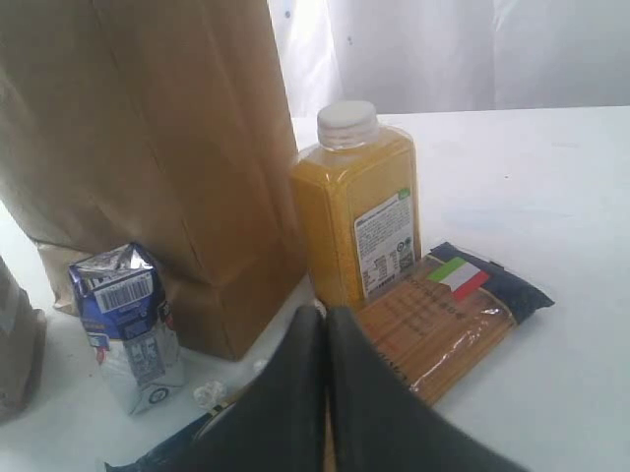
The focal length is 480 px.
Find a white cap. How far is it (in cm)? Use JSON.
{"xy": [346, 123], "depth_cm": 32.0}
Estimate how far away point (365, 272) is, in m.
0.359
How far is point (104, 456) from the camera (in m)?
0.333
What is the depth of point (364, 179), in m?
0.325
